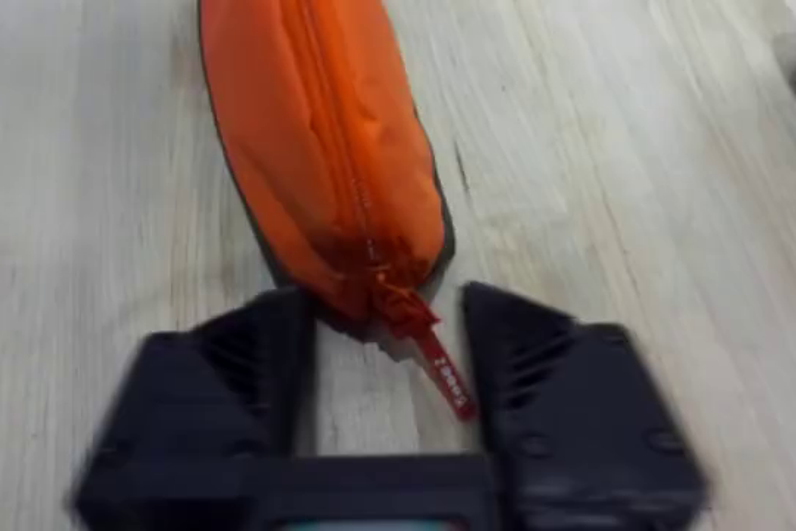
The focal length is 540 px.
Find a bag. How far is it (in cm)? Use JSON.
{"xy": [327, 152], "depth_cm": 16.3}
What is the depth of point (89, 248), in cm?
23.0
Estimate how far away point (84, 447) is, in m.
0.196
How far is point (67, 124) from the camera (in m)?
0.256
